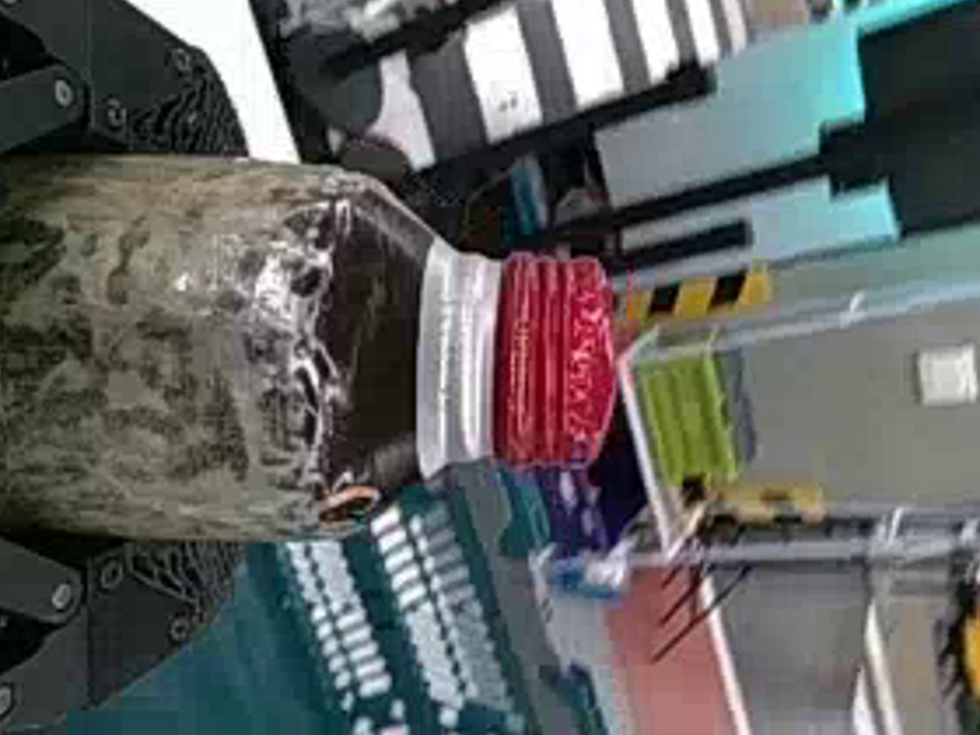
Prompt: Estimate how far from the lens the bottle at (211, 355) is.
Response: 11.9 centimeters or so.

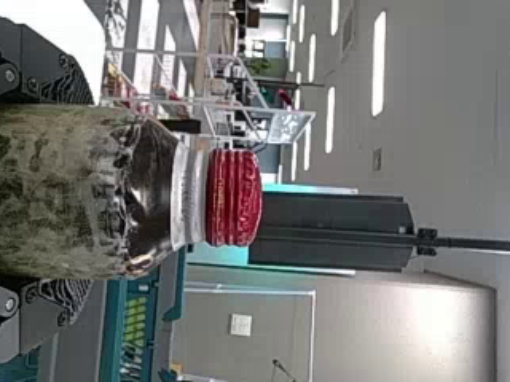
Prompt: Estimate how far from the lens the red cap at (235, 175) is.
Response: 13.9 centimeters or so.

